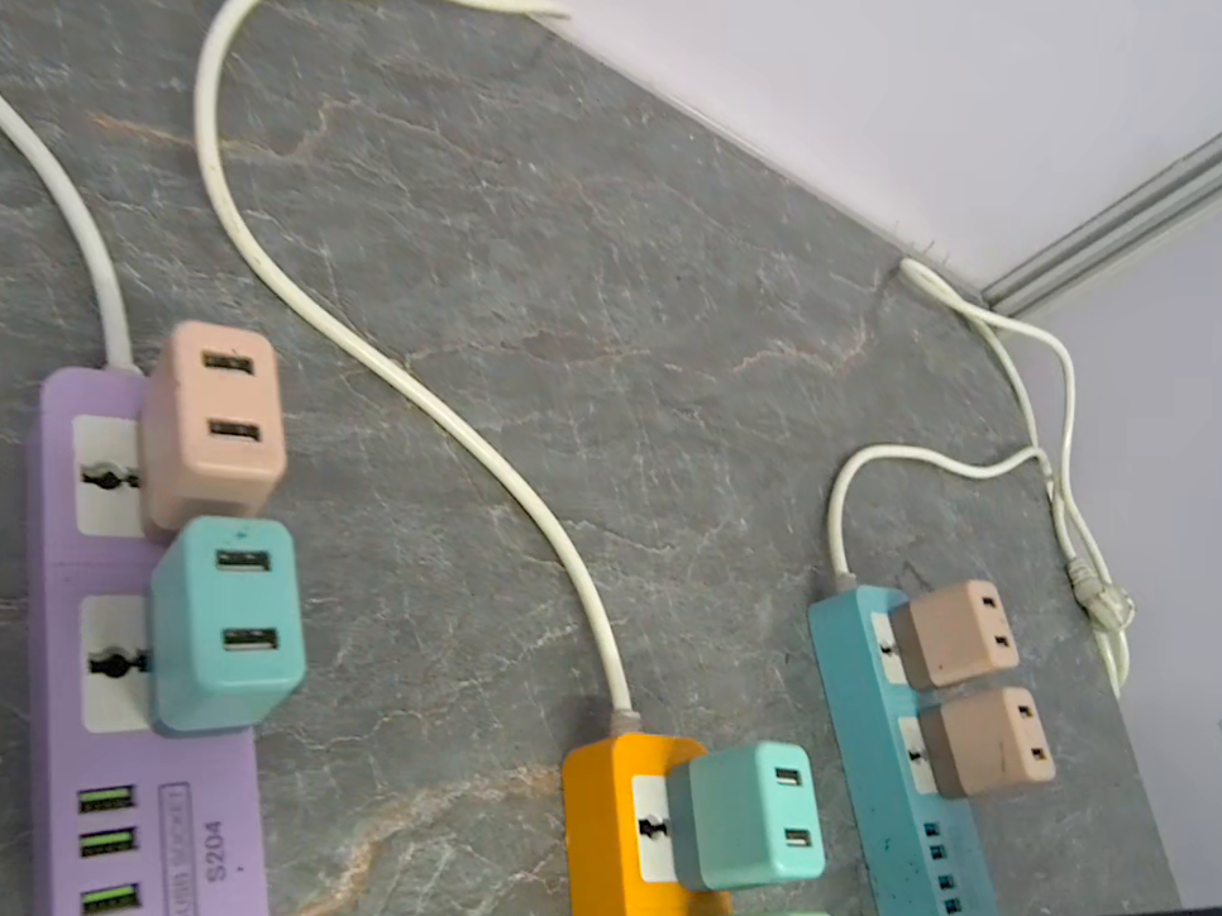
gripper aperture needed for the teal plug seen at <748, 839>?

5.0 cm

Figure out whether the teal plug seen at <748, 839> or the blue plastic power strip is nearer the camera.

the teal plug

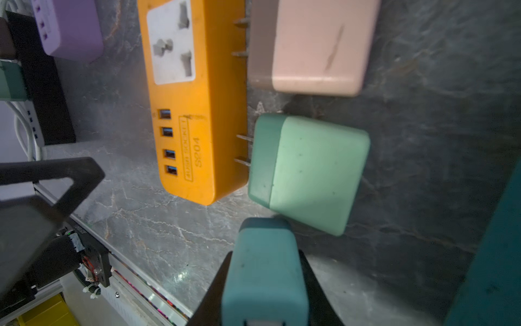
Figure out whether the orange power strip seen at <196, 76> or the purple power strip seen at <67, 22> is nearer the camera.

the orange power strip

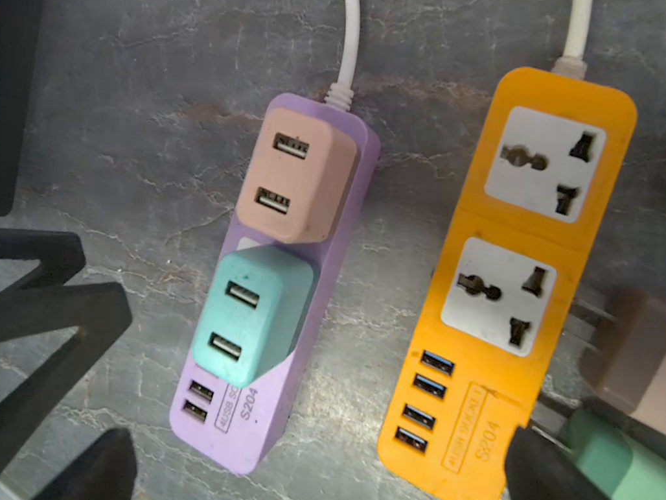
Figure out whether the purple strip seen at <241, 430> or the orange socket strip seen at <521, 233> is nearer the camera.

the orange socket strip

